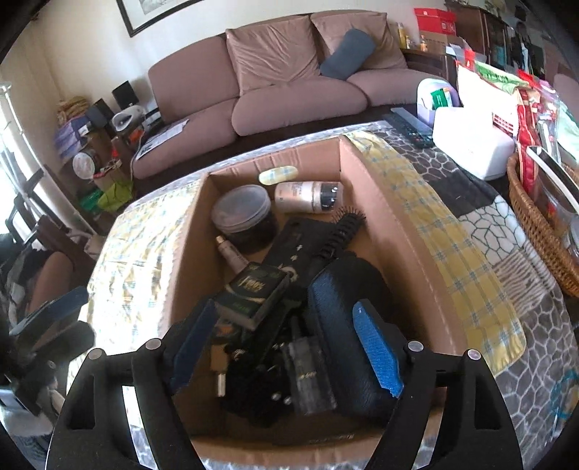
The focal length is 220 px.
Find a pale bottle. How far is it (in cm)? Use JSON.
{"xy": [307, 197], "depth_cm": 30.3}
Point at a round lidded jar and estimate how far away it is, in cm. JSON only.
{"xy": [242, 213], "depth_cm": 28.9}
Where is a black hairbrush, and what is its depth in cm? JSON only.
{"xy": [340, 231], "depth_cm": 27.4}
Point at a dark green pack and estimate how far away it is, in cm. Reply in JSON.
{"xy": [257, 289], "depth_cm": 21.7}
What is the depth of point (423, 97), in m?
0.40
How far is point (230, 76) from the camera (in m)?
1.12
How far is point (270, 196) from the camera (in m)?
0.37
